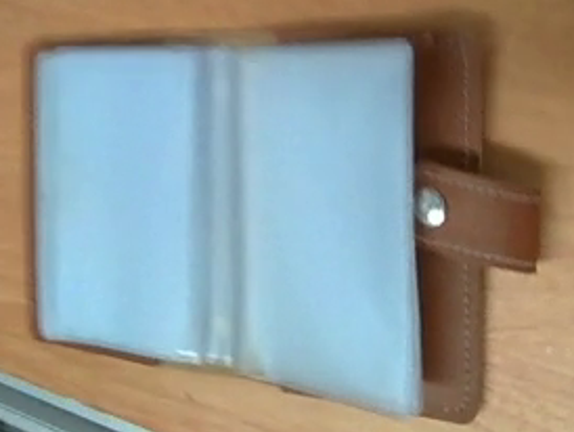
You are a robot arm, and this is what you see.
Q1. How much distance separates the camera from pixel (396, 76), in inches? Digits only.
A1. 7.9

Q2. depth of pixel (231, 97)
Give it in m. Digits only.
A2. 0.237

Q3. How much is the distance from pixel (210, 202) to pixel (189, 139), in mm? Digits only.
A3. 20

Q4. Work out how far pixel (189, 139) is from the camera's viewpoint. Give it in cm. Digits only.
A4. 24.6

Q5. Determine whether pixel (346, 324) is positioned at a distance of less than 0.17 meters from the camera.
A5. nope

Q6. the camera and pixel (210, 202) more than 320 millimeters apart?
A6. nope

